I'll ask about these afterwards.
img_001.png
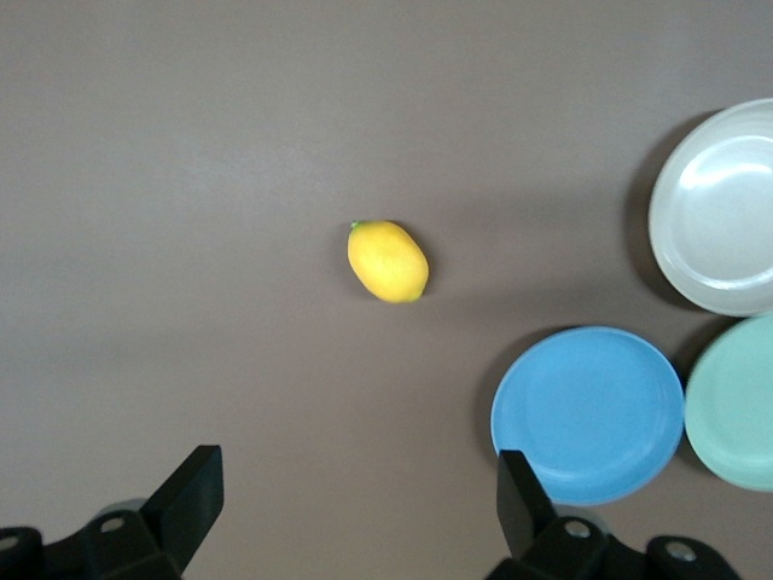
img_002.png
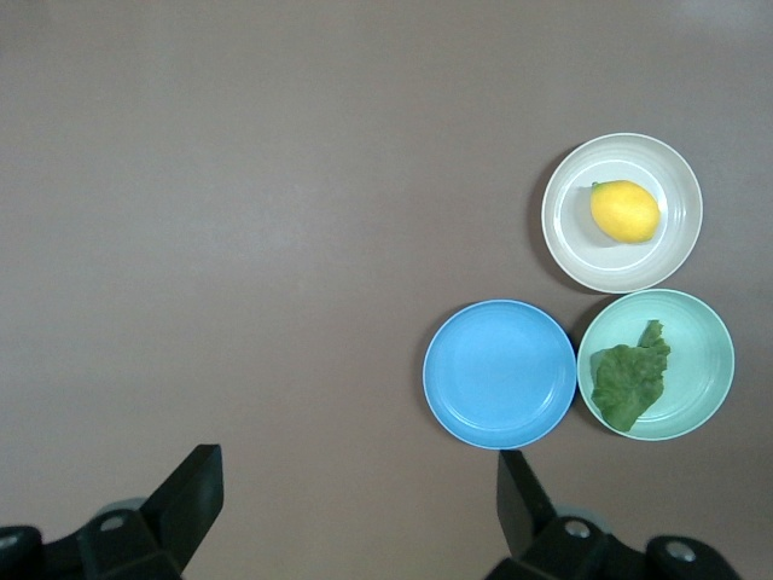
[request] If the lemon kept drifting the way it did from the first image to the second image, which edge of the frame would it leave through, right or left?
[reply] right
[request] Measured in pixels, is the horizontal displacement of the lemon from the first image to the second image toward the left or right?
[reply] right
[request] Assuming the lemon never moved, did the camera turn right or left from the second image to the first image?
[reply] right
